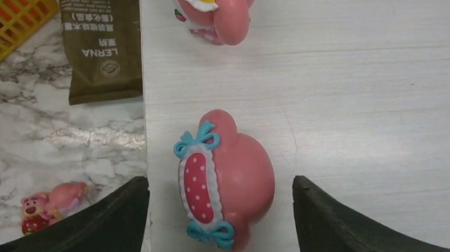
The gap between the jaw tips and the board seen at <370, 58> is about 11.0cm.
